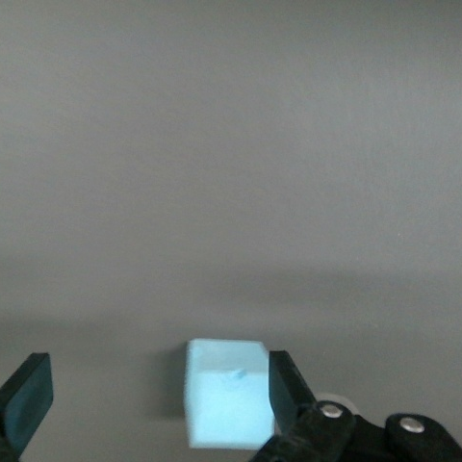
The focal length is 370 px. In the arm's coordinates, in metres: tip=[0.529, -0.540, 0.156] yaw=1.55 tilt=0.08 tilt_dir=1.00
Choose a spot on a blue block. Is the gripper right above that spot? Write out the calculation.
Blue block: pixel (230, 416)
Spot straight below the gripper: (161, 284)
Gap right in the image: about 0.050 m
Gap up in the image: about -0.089 m
Image right, in the arm's axes = (cos(yaw), sin(yaw)) = (cos(1.55), sin(1.55)) = (0.021, 1.000)
Image up, in the arm's axes = (-sin(yaw), cos(yaw)) = (-1.000, 0.021)
Move = gap right * image right + gap up * image up = 0.050 * (0.021, 1.000) + (-0.089) * (-1.000, 0.021) = (0.090, 0.048) m
New position = tip + move = (0.529, -0.540) + (0.090, 0.048) = (0.619, -0.492) m
Length of the move = sqrt(0.090^2 + 0.048^2) = 0.102 m
Lined up (within 0.02 m)? 0.102 >= 0.02, so no
